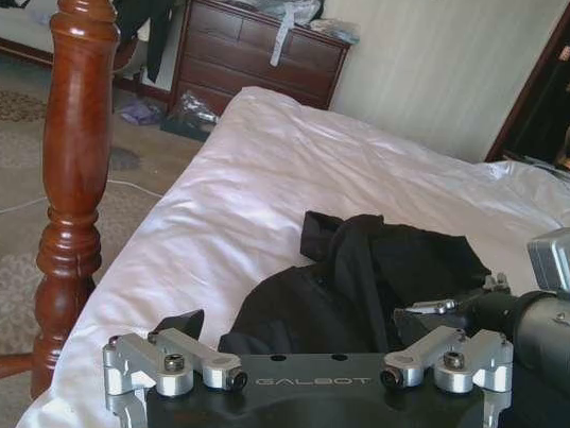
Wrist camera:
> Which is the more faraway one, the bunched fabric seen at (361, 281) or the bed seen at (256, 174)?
The bed.
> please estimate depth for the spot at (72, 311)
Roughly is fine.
72 cm.
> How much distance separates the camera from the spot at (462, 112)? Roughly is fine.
360 cm.
